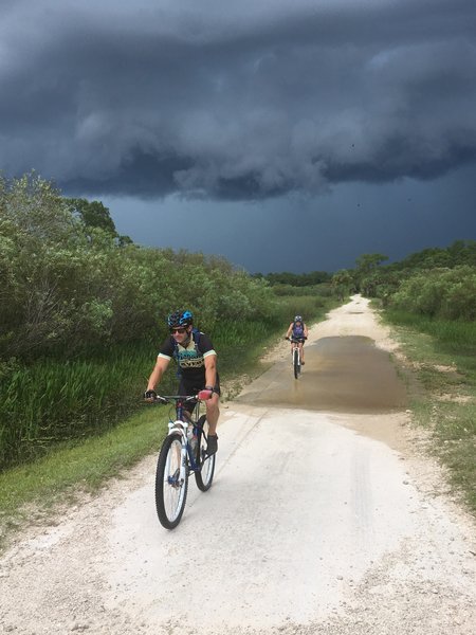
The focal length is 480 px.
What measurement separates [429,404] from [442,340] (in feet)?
45.1

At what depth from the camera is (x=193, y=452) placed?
5.49 m

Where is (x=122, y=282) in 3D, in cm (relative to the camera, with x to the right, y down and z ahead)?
(-341, -104, 1414)

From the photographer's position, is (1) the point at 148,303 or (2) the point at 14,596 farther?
(1) the point at 148,303

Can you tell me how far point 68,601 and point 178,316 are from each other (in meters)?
2.88

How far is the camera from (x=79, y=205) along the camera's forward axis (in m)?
41.3

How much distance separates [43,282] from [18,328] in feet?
3.95

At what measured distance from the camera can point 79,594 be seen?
154 inches

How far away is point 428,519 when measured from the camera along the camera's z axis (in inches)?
202

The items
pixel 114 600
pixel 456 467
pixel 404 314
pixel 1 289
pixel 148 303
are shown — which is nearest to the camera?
pixel 114 600

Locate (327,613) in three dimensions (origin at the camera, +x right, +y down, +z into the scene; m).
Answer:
(0.68, 2.24, 3.63)

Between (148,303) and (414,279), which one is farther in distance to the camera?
(414,279)

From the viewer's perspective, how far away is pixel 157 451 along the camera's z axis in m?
7.52

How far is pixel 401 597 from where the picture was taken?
149 inches

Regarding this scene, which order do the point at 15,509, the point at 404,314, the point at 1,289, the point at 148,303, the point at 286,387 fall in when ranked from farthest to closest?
the point at 404,314, the point at 148,303, the point at 286,387, the point at 1,289, the point at 15,509

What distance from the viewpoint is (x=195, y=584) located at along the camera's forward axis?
3988mm

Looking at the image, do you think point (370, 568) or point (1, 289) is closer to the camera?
point (370, 568)

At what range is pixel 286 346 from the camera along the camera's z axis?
2316 cm

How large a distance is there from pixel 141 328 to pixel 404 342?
13.0 metres

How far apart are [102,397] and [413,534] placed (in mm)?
7874

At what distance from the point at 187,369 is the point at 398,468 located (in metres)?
3.34

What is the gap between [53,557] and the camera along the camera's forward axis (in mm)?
4484

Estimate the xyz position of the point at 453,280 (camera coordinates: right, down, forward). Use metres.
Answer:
(15.10, -2.56, 33.69)
